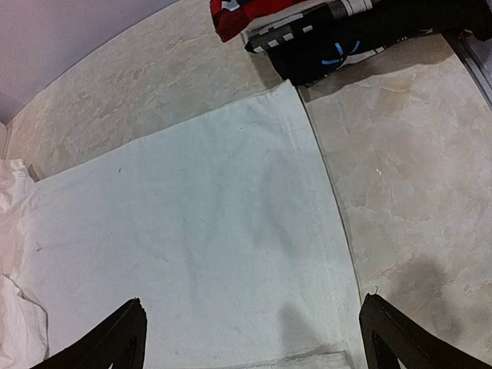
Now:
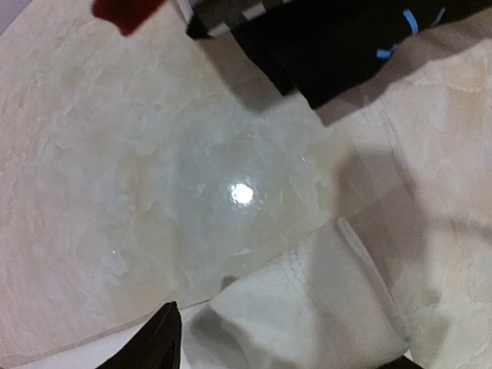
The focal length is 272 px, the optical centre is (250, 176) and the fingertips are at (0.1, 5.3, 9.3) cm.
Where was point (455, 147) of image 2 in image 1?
[380, 118]
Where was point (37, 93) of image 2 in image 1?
[150, 73]
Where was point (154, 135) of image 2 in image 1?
[220, 99]
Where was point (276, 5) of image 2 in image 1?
[282, 41]
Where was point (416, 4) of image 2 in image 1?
[342, 39]
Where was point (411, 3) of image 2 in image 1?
[339, 40]
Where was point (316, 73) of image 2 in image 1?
[295, 70]
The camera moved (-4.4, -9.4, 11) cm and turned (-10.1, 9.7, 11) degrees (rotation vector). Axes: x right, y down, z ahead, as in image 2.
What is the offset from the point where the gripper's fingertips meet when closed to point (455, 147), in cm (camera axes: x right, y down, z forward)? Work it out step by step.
Same point in image 1: (380, 118)
Lens distortion: too large to triangulate
Depth ≈ 11.3 cm
Right of the camera ≈ 10.7 cm
Down from the camera ≈ -1.5 cm
Offset = (right, down, depth) − fingertips = (10.7, -1.5, 11.3) − (0.1, 5.3, 9.3) = (10.6, -6.8, 2.0) cm
Between the fingers? no
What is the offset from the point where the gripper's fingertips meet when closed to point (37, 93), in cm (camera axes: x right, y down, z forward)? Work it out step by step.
Same point in image 1: (150, 73)
Lens distortion: too large to triangulate
Depth ≈ 17.2 cm
Right of the camera ≈ -17.8 cm
Down from the camera ≈ -7.0 cm
Offset = (right, down, depth) − fingertips = (-17.8, -7.0, 17.2) − (0.1, 5.3, 9.3) = (-17.9, -12.3, 7.9) cm
Between the fingers? no
